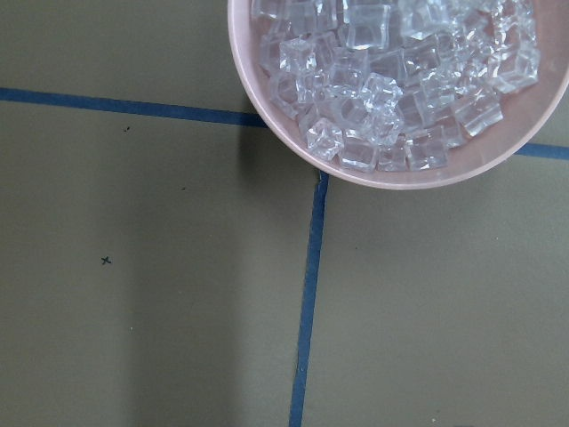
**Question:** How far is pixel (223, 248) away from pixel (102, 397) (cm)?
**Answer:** 15.9 centimetres.

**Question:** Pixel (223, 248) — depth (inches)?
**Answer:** 13.2 inches.

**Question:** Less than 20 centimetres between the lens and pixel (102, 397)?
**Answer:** No.

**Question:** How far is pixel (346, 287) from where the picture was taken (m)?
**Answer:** 0.335 metres.

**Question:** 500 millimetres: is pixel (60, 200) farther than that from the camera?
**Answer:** No.

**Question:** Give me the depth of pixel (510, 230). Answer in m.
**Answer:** 0.334 metres.

